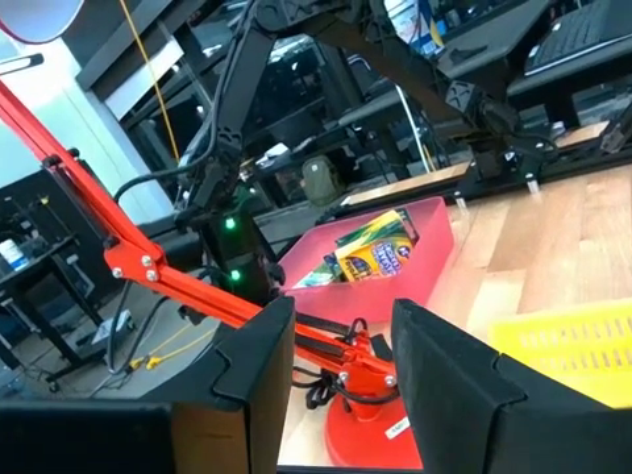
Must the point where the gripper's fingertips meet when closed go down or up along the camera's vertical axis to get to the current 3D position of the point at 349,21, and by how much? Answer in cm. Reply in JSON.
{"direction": "up", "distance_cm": 27.0}

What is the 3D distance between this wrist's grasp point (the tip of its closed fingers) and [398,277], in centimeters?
40.8

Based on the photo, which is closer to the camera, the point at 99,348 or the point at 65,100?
the point at 99,348

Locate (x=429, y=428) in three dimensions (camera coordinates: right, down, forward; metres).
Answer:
(0.022, 0.037, 0.081)

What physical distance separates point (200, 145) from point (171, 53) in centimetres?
409.4

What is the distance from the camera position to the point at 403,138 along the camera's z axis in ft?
7.74

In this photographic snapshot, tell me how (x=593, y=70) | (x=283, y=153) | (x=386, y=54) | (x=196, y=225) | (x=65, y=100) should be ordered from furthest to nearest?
(x=65, y=100) > (x=283, y=153) > (x=593, y=70) > (x=386, y=54) > (x=196, y=225)

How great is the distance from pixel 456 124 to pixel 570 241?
0.23 m

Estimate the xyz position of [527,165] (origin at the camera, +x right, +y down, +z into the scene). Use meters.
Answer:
(0.318, -0.108, 0.651)

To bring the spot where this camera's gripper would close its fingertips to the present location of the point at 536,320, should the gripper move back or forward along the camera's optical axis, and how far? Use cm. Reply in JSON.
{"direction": "forward", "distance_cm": 22.5}

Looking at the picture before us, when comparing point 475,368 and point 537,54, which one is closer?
point 475,368

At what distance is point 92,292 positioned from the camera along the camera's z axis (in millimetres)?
3784

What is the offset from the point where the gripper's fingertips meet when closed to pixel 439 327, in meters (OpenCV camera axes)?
(0.019, -0.002, -0.023)

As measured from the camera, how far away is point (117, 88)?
4.59 meters

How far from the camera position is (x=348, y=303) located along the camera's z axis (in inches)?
22.30

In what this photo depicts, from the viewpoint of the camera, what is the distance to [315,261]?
2.372ft

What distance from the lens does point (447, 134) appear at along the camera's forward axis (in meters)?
0.63

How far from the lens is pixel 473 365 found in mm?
70

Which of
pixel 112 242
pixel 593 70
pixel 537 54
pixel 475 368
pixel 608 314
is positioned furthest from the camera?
pixel 537 54

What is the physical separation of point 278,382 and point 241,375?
0.02m

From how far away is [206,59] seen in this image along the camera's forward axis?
155.94 inches

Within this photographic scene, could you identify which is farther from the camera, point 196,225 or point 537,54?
point 537,54

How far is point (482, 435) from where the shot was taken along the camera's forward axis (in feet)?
0.21

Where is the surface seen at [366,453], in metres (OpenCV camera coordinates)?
(0.040, 0.174, 0.340)

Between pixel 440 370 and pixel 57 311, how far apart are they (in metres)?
4.22

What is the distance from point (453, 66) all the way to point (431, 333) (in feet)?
3.35

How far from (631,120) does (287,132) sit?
2277 millimetres
